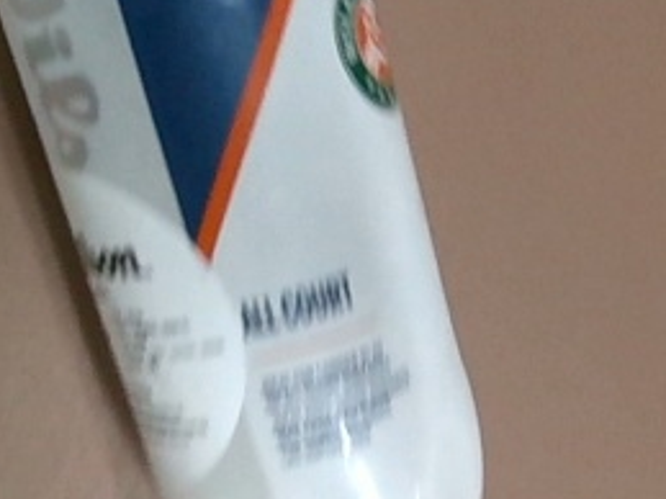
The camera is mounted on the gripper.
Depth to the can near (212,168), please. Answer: Somewhere near 20.5 cm.
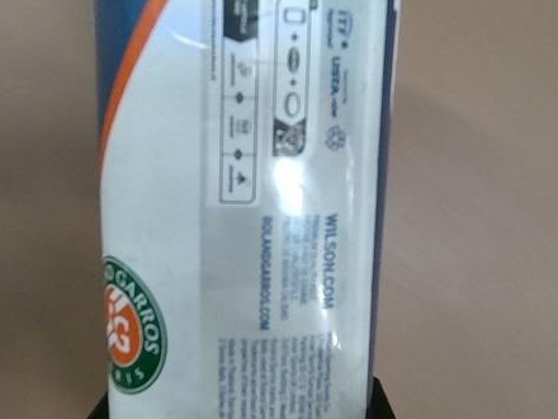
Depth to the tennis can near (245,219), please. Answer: Somewhere near 9.4 cm.
